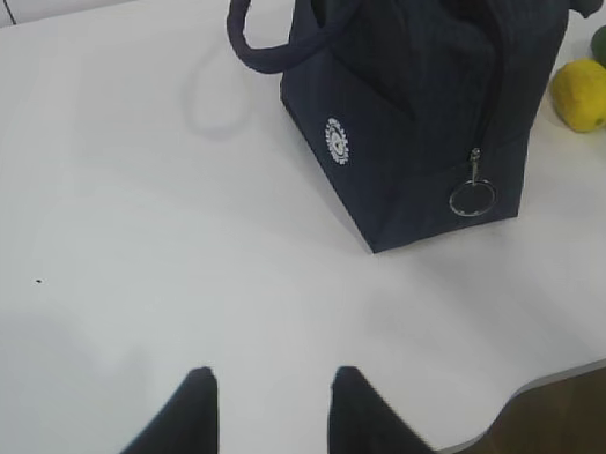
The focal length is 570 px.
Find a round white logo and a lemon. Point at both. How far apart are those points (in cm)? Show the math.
Round white logo: at (337, 141), depth: about 43.0 cm
Lemon: at (583, 91), depth: about 49.0 cm
Gap across the image: about 22.4 cm
Depth gap = 49.0 - 43.0 = 6.0 cm
Distance = sqrt(gap across the image^2 + depth gap^2) = sqrt(22.4^2 + 6.0^2) = 23.2 cm
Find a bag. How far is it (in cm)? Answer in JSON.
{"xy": [412, 97], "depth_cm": 33.7}
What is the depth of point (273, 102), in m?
0.557
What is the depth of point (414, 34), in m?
0.318
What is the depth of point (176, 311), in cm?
41.5
